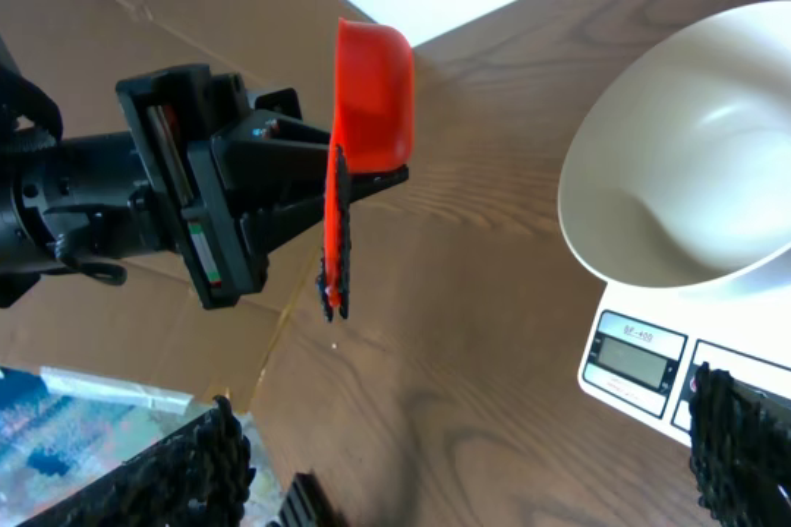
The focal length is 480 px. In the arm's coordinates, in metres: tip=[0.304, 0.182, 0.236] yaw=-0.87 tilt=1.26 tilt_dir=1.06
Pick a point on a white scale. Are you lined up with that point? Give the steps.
White scale: at (788, 343)
Where the gripper would land if lowered straight down: right of the image
Gap right in the image: about 0.027 m (measured in the arm's xy plane; from this camera angle, the point appears left of the landing spot)
Gap up in the image: about 0.091 m
Image right, in the arm's axes = (cos(yaw), sin(yaw)) = (cos(-0.87), sin(-0.87)) = (0.645, -0.764)
Image up, in the arm's axes = (-sin(yaw), cos(yaw)) = (0.764, 0.645)
Move = gap right * image right + gap up * image up = 0.027 * (0.645, -0.764) + 0.091 * (0.764, 0.645) = (0.087, 0.038) m
Goal = tip + move = (0.304, 0.182) + (0.087, 0.038) = (0.391, 0.220) m
Distance to move = sqrt(0.087^2 + 0.038^2) = 0.095 m
Lined up (within 0.02 m)? 0.095 >= 0.02, so no
